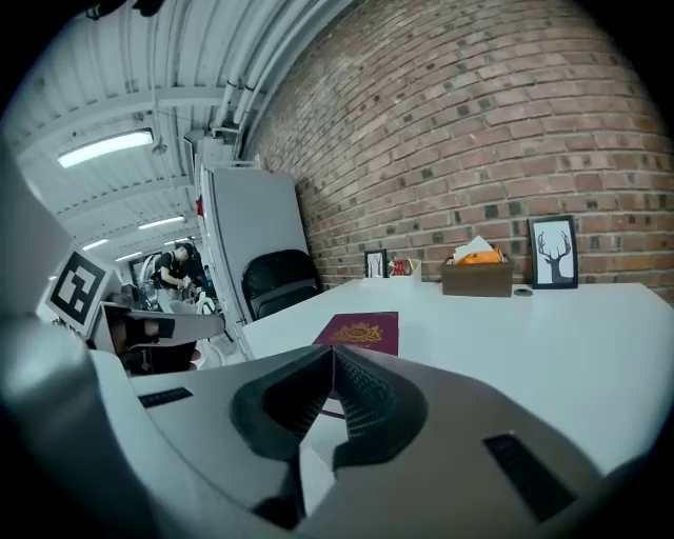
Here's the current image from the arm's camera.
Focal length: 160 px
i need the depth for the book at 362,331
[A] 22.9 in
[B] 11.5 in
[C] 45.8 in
[B]

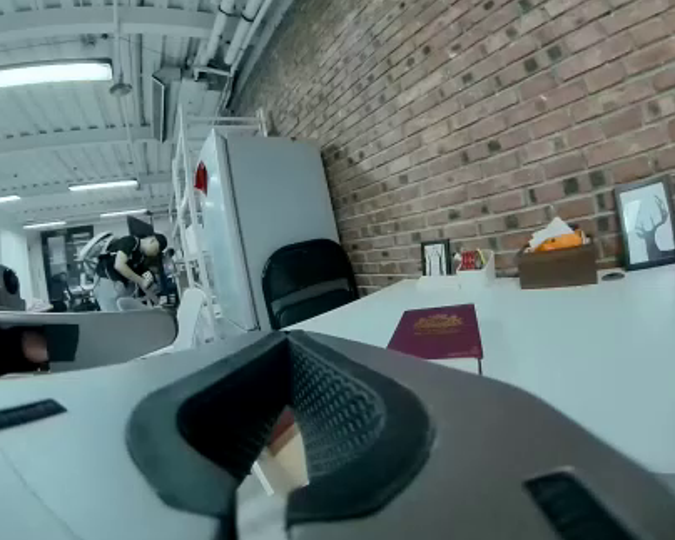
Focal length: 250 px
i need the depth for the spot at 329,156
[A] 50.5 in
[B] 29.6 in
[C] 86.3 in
[A]

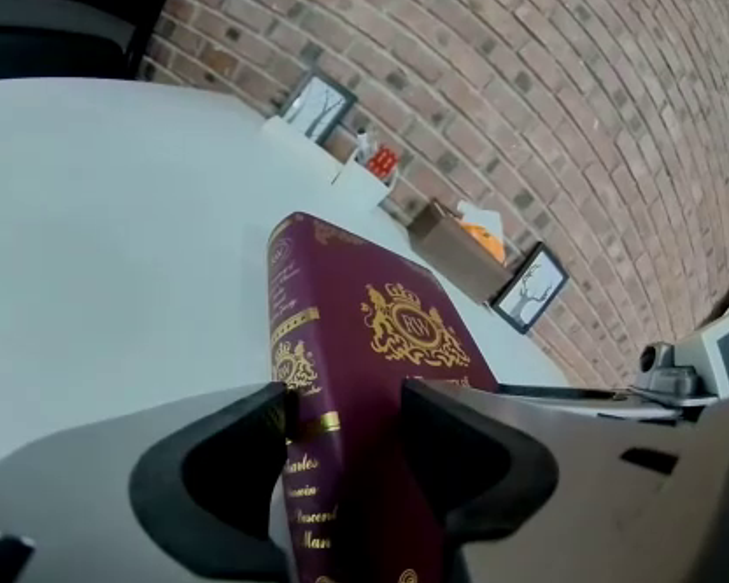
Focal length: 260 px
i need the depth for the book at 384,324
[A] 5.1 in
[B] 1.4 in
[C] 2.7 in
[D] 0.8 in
[A]

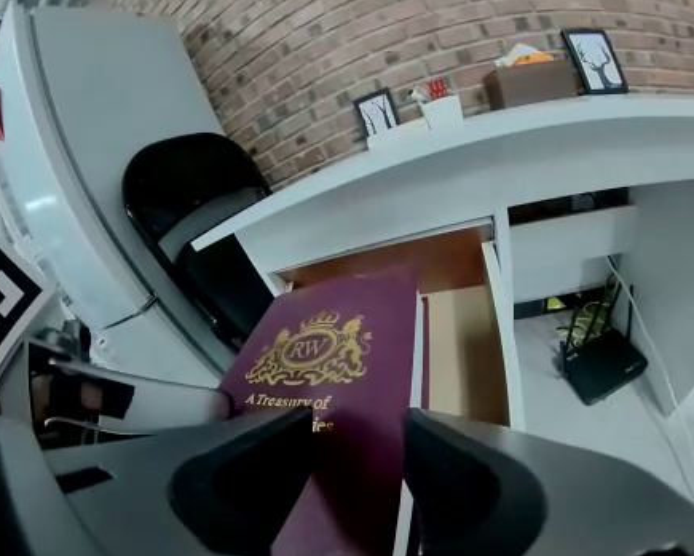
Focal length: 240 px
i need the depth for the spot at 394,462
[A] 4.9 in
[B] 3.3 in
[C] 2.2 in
[B]

